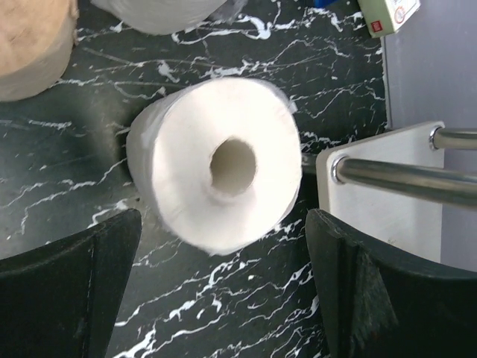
Suppose the white roll at (x=216, y=198) stays put and the plastic-wrapped roll at (x=37, y=29) gets nudged away from it. Seen from the camera, does the plastic-wrapped roll at (x=37, y=29) slide left or right?
Answer: left
If the arm picks up the plastic-wrapped roll at (x=37, y=29) and sets it down on the white roll at (x=216, y=198), is its sideways motion in the image rightward?
Answer: yes
If the camera's view of one object were obstructed by the other after lining them up, which would be getting obstructed, the plastic-wrapped roll at (x=37, y=29) or the white roll at (x=216, y=198)?
Answer: the white roll
If the rule is 'grab the white roll at (x=216, y=198) unless it is farther from the camera than the plastic-wrapped roll at (x=37, y=29)', should the white roll at (x=216, y=198) be grabbed?
Answer: no
